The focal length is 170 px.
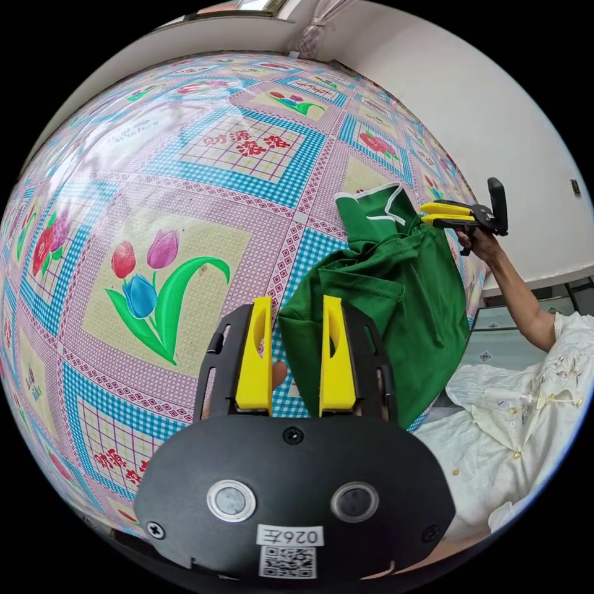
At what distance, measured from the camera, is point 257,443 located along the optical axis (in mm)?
42

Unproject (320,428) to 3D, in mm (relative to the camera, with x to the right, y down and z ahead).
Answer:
(6, 41, 47)

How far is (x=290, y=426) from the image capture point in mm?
48

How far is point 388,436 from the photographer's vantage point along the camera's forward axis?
4.3 cm

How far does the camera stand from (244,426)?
1.84 inches

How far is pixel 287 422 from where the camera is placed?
0.162ft

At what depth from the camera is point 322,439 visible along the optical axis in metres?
0.044

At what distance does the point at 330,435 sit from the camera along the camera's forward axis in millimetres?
45

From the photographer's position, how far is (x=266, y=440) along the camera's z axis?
4.3 centimetres

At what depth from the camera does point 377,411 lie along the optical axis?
0.190ft
